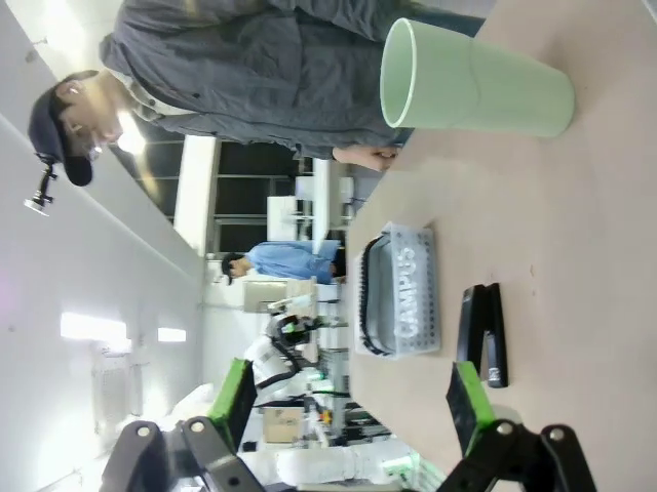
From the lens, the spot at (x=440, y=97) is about 24 cm away.
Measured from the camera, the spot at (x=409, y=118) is 25 cm away.
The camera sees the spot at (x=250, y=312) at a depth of 519 cm.
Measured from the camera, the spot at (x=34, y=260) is 178 cm away.
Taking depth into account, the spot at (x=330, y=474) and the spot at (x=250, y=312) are 444 cm apart.
